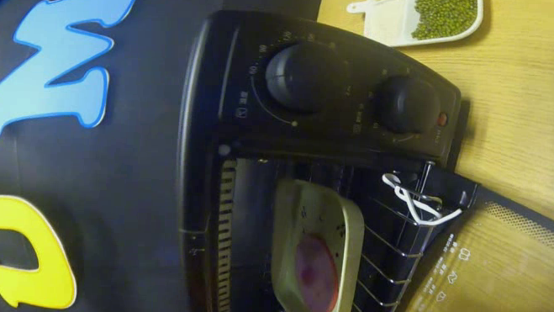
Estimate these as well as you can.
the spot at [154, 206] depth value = 427 millimeters.
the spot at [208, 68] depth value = 110 millimeters.
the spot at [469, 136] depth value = 168 millimeters.
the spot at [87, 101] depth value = 351 millimeters.
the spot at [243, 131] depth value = 121 millimeters.
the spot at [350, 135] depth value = 138 millimeters.
